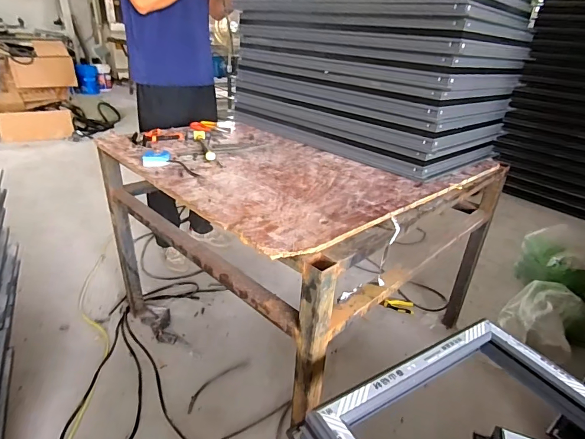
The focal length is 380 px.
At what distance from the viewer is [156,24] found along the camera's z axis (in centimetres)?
146.3

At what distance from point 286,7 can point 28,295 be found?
5.474 ft

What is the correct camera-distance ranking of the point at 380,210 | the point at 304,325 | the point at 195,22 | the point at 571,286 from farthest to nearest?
1. the point at 571,286
2. the point at 195,22
3. the point at 380,210
4. the point at 304,325

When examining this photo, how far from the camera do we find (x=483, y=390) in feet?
4.031

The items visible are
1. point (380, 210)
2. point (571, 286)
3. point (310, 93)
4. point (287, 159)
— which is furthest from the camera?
point (571, 286)

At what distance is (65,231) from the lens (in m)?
1.993

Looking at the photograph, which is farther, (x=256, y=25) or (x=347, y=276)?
(x=347, y=276)

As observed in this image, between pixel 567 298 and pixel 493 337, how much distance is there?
0.978 meters

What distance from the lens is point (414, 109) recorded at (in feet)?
3.336

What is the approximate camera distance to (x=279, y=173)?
1025mm

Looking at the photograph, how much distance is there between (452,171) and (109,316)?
54.15 inches

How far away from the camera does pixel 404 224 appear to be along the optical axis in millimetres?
843

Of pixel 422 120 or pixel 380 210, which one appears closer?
pixel 380 210

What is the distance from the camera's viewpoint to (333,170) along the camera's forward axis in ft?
3.491

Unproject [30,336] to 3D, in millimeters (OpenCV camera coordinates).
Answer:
(-958, 430, 1401)

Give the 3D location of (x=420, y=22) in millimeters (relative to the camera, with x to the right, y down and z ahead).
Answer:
(321, -493, 959)

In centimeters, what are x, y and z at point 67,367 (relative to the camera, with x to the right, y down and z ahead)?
(-76.3, 50.4, 128.9)

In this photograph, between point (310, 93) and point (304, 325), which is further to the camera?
point (310, 93)

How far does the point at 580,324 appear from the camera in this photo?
5.008 feet

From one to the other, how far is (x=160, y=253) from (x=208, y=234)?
27.2 centimetres

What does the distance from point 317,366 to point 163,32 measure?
1.356 meters

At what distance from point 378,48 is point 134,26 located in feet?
3.051

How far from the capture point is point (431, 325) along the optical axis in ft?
5.177
